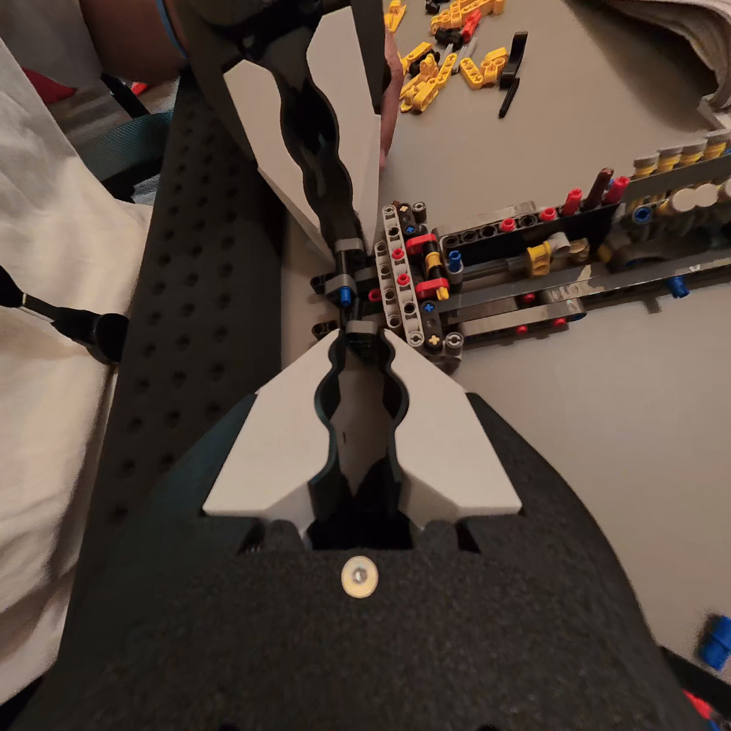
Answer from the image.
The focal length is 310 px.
Which one is more distant from the lens: the point at (310, 359) or the point at (149, 616)?
[1] the point at (310, 359) [2] the point at (149, 616)
Answer:
[1] the point at (310, 359)
What's the z-distance of the point at (80, 123) from the camera?
[1] 737 centimeters [2] 101 centimeters [3] 196 centimeters [4] 380 centimeters
Answer:
[3] 196 centimeters
Now determine: the point at (567, 593) or the point at (657, 310), which is farther from the camera?
[1] the point at (657, 310) [2] the point at (567, 593)
Answer:
[1] the point at (657, 310)
I'd like the distance from the camera to the point at (57, 614).
[1] 18 centimeters [2] 8 centimeters
Answer:
[1] 18 centimeters
How far from the point at (310, 359) is the point at (567, 593)?
[1] 16 centimeters [2] 9 centimeters [3] 29 centimeters [4] 5 centimeters
Answer:
[2] 9 centimeters
What depth would a depth sensor at the camera report for the point at (15, 661)?
[1] 2 centimeters [2] 4 centimeters [3] 8 centimeters [4] 17 centimeters
Answer:
[4] 17 centimeters
What is the distance between the point at (149, 616) and the point at (57, 614), measured point to point?
[1] 15 centimeters [2] 22 centimeters
Answer:
[2] 22 centimeters
